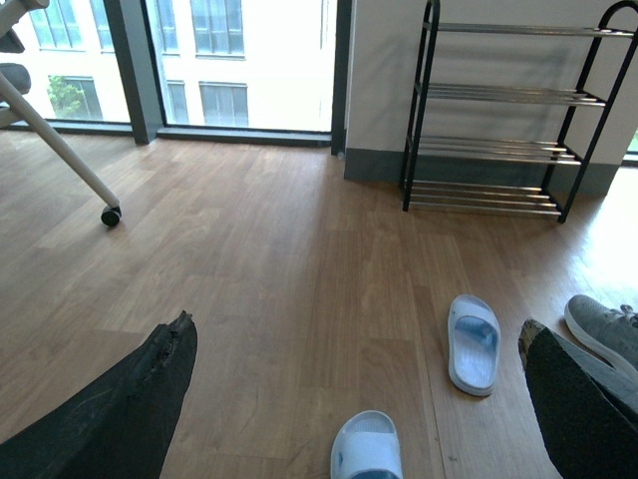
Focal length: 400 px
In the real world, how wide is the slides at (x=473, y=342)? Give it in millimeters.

91 millimeters

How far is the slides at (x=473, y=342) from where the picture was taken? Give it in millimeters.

737 millimeters

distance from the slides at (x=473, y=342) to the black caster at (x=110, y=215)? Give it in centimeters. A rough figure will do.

102 centimeters

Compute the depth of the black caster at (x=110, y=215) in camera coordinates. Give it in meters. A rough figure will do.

1.15 meters

